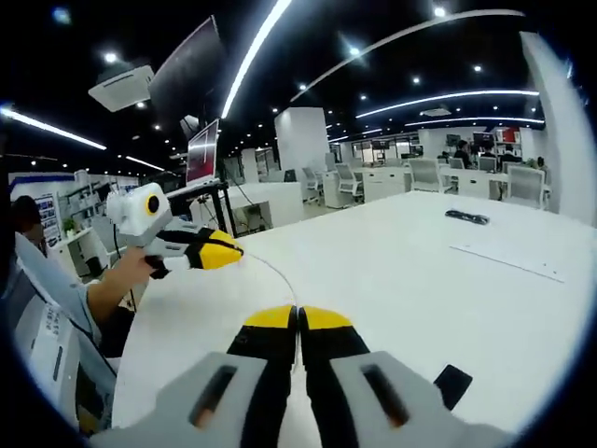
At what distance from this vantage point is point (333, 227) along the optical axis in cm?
58.0

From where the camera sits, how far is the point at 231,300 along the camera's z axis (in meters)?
0.28

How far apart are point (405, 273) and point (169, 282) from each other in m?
0.46

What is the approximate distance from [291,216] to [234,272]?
1.90 metres

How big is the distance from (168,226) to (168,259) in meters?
0.07

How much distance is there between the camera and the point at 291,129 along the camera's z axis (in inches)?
181.27

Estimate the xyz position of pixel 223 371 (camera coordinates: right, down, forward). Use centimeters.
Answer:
(-2.6, 5.2, 5.1)

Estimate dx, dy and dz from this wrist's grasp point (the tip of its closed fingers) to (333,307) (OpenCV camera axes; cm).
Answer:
(3.7, 5.8, 11.8)

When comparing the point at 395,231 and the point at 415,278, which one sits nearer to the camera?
the point at 415,278

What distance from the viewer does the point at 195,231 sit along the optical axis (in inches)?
9.68

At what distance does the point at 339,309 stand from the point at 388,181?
2.75m

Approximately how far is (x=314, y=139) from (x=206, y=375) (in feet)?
17.20

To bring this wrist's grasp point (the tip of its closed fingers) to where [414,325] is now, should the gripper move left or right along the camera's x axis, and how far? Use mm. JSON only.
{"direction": "right", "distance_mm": 127}

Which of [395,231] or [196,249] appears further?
[395,231]

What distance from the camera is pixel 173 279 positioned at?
1.162ft

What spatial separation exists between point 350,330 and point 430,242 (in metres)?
0.42

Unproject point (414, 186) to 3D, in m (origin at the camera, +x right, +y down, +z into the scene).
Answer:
(1.483, -0.467, 2.166)

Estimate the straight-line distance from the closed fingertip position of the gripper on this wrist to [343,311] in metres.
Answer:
0.13

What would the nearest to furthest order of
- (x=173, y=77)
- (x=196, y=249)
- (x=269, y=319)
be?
(x=269, y=319)
(x=196, y=249)
(x=173, y=77)

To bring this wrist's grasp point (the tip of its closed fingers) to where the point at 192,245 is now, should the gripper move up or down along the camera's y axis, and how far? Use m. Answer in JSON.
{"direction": "up", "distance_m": 0.028}

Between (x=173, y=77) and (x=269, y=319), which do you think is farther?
(x=173, y=77)

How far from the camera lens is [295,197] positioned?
2238 millimetres

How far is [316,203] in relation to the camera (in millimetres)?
4642

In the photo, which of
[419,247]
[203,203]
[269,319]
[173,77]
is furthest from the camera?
[203,203]

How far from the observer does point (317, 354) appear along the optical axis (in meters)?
0.07

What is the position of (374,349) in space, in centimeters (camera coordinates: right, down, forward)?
(8.0, 13.1, 16.4)

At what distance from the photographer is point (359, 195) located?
3303 mm
